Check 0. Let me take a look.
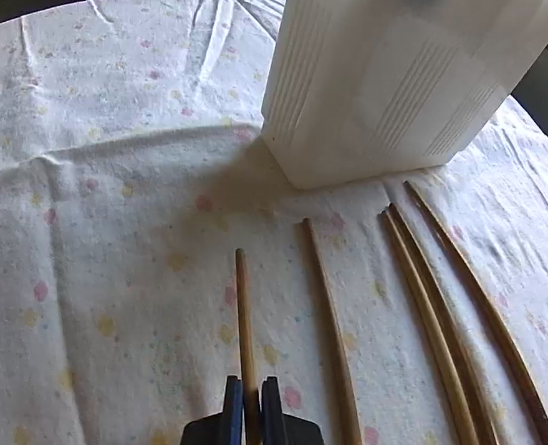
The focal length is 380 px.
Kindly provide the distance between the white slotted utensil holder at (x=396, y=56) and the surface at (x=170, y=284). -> About 13.1 cm
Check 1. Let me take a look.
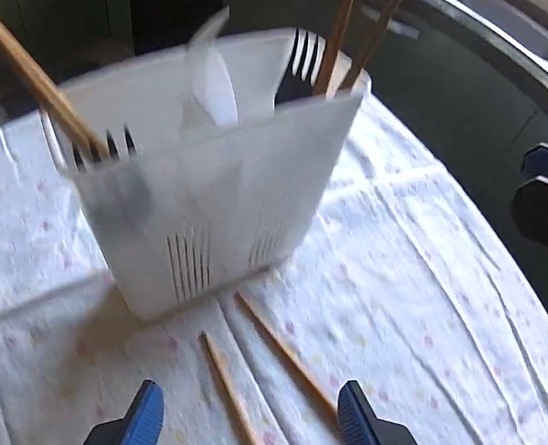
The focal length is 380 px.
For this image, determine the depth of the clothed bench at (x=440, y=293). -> About 30.0 cm
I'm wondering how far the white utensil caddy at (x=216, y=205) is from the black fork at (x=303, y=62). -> About 9.3 cm
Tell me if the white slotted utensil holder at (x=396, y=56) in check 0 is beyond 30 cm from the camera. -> No
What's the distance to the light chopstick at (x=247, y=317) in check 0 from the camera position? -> About 15.1 cm
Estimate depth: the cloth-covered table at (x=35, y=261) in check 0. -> About 14.7 cm
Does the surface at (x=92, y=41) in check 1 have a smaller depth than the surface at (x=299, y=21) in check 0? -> No
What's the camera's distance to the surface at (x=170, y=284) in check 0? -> About 15.6 cm
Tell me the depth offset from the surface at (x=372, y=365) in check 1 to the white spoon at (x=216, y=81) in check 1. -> About -7.0 cm
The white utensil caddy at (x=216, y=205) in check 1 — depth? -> About 17.5 cm
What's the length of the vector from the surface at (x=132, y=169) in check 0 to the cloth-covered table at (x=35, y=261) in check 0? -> About 6.8 cm
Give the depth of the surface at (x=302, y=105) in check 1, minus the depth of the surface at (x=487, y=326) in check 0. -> -2.8 cm
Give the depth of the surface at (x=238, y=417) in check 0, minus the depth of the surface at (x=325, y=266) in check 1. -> -20.7 cm
